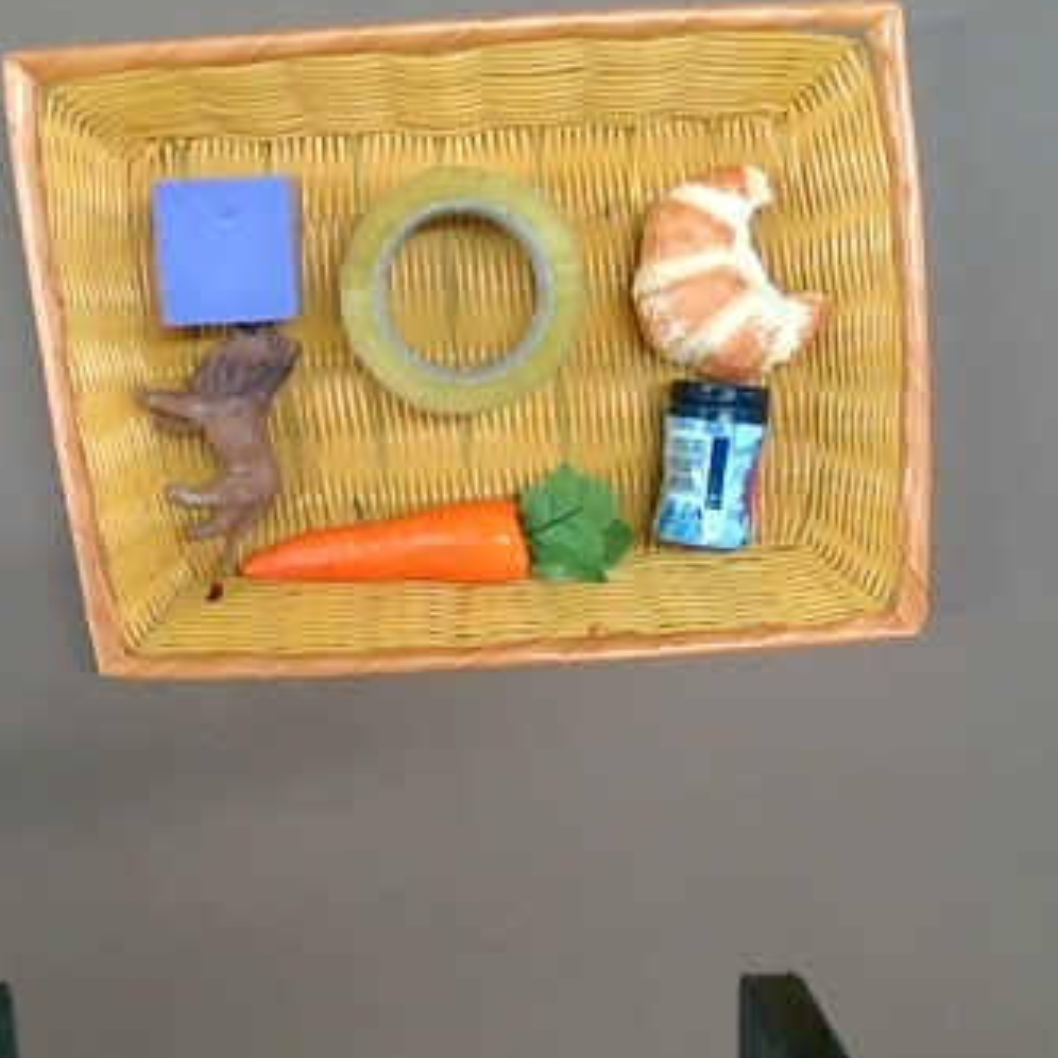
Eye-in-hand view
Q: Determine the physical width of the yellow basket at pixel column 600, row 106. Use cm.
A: about 39.2 centimeters
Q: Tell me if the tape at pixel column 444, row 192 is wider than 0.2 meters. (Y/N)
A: N
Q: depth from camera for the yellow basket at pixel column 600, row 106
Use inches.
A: about 22.4 inches
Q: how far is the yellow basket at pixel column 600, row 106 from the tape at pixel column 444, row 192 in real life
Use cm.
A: about 8.3 centimeters
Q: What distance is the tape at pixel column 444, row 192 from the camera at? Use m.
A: about 0.566 meters
